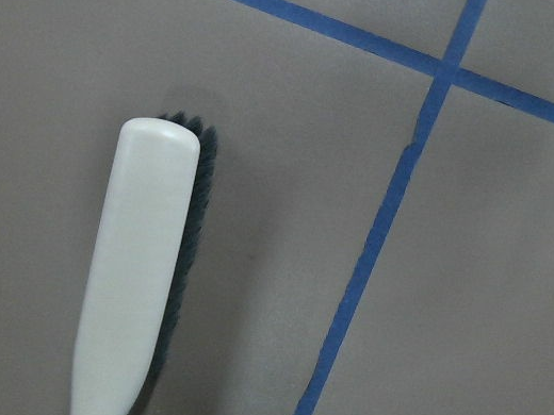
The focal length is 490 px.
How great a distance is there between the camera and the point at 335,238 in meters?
0.284

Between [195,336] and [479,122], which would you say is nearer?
[479,122]

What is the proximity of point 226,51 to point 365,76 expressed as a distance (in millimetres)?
79

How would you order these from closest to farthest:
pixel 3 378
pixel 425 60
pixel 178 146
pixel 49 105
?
1. pixel 178 146
2. pixel 425 60
3. pixel 49 105
4. pixel 3 378

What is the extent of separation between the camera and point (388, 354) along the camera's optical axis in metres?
0.290

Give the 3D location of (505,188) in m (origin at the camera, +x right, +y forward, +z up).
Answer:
(0.127, 0.272, 0.010)

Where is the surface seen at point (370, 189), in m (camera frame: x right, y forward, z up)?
(0.053, 0.278, 0.010)

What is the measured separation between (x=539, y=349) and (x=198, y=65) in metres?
0.253

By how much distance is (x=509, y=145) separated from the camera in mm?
269

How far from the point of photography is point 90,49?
280 mm

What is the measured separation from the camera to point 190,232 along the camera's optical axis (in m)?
0.290

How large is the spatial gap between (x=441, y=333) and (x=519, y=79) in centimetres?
14.9

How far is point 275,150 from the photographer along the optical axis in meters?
0.280

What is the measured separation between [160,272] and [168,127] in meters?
0.074

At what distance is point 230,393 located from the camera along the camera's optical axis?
30.0cm

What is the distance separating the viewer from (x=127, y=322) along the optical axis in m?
0.257

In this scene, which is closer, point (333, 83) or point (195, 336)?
point (333, 83)

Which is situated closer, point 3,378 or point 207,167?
point 207,167

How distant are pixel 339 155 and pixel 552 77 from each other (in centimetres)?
12.3

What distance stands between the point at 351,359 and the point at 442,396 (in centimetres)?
5.8

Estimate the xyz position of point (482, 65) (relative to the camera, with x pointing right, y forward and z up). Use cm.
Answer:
(11.2, 26.5, 7.8)

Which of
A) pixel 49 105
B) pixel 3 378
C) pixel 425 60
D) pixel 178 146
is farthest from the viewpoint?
pixel 3 378

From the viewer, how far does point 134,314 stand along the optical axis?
0.256 metres
